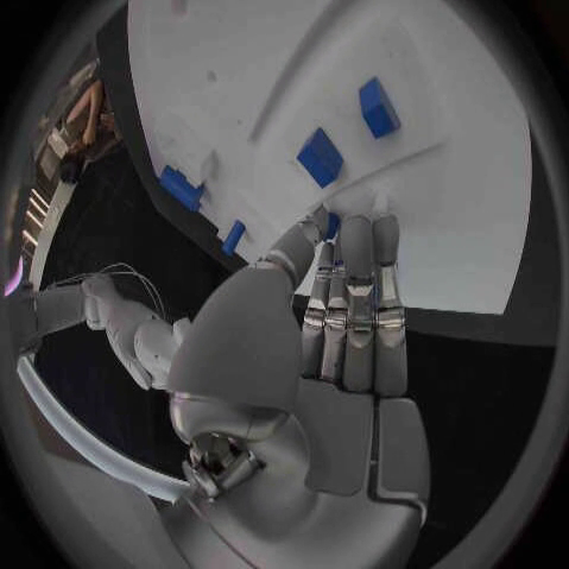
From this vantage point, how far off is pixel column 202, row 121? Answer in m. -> It's 0.103 metres away.
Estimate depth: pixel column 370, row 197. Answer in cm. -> It's about 9.7 centimetres away.
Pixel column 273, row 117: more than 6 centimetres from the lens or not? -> yes
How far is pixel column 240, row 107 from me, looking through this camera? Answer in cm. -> The camera is 7.9 centimetres from pixel column 240, row 107.
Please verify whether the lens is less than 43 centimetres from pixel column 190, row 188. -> yes
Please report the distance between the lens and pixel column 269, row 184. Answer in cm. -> Looks like 13.7 centimetres.
